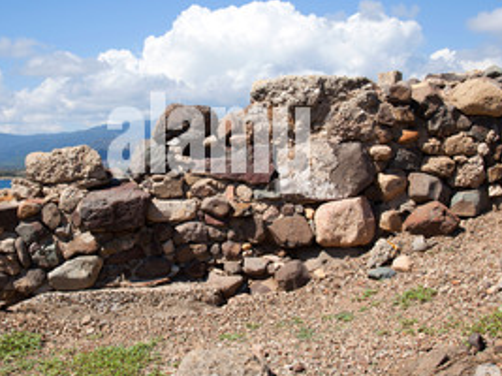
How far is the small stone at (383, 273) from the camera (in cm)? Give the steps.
Edges: (367, 275), (396, 271)
True span ≈ 32.9 cm
Apparent span = √((396 - 367)² + (275 - 271)²) = 29 px
Focal length ≈ 580 px
Distance = focal length · true span / apparent span = 580 · 32.9 / 29 = 658.0 cm
